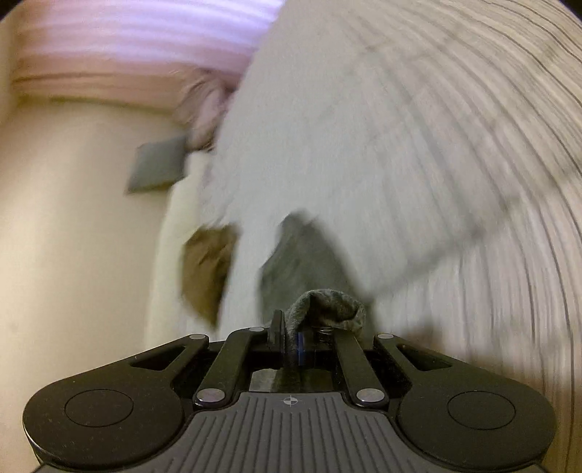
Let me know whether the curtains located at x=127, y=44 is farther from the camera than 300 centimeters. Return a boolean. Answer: false
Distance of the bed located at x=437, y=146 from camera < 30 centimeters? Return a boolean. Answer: true
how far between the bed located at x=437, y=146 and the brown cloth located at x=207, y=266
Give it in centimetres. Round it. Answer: ~65 centimeters
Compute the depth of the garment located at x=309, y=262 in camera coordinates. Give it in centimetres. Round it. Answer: Looks like 30 centimeters.
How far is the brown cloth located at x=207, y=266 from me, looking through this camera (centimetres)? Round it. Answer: Its depth is about 72 centimeters.
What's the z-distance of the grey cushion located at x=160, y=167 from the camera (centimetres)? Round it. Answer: Around 150 centimeters.
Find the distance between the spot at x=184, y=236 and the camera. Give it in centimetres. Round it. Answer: About 132 centimeters from the camera.
